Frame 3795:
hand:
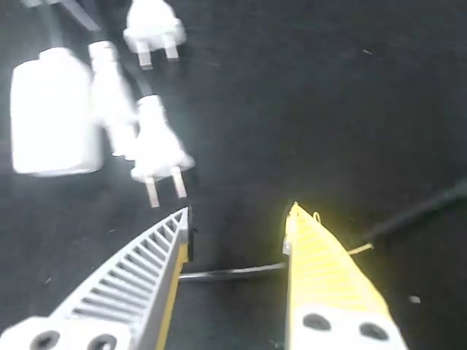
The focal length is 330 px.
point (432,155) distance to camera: 0.142 m
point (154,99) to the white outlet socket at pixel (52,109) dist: 0.043 m
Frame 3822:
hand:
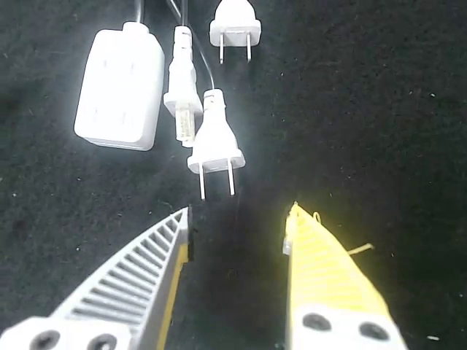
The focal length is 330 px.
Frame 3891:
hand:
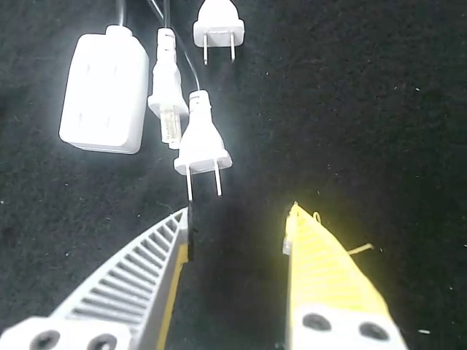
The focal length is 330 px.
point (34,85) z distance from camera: 0.163 m
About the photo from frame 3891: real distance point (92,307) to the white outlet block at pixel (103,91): 0.091 m
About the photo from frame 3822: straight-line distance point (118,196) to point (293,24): 0.120 m
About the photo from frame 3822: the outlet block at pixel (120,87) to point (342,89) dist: 0.102 m
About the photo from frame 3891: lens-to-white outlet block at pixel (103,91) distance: 0.140 m
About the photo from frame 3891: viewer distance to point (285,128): 0.155 m
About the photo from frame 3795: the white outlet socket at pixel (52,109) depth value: 0.140 m
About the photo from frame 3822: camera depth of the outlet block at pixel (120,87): 0.140 m
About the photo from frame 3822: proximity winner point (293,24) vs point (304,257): point (304,257)
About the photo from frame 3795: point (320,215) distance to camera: 0.140 m
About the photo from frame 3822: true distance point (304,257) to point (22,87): 0.155 m
